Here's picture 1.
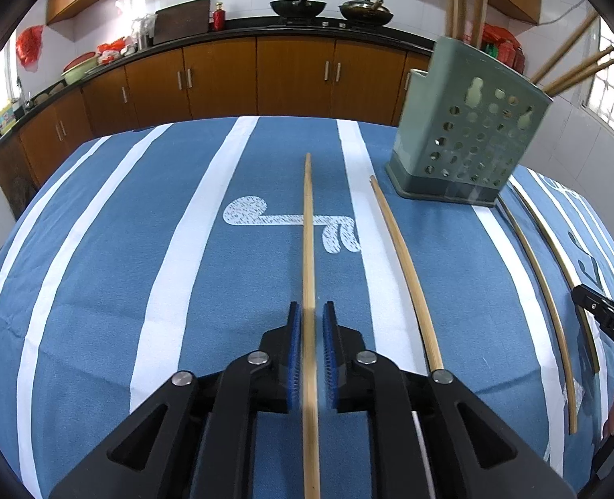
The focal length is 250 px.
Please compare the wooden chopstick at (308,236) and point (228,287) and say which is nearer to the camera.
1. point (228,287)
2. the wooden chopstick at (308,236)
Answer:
1
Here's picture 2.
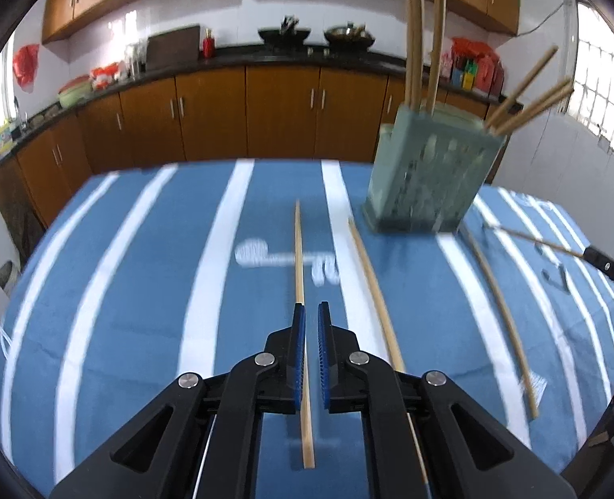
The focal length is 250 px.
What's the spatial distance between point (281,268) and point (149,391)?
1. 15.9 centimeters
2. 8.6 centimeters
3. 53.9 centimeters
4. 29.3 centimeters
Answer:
1
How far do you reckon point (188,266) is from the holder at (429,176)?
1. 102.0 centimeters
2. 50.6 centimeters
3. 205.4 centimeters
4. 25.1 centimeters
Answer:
4
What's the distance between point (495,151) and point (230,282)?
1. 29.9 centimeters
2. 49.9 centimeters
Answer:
1
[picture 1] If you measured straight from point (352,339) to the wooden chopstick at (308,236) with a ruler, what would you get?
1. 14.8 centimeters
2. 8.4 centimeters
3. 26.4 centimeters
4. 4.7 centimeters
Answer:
2
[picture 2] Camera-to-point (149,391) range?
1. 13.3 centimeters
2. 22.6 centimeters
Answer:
1
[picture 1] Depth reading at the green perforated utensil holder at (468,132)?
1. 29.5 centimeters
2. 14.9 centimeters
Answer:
2
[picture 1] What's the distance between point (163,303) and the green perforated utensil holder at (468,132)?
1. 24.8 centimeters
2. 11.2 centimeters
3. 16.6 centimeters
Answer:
1
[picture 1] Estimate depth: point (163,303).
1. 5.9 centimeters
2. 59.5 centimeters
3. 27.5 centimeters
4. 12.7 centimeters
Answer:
4
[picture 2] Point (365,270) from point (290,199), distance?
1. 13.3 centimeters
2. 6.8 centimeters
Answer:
1
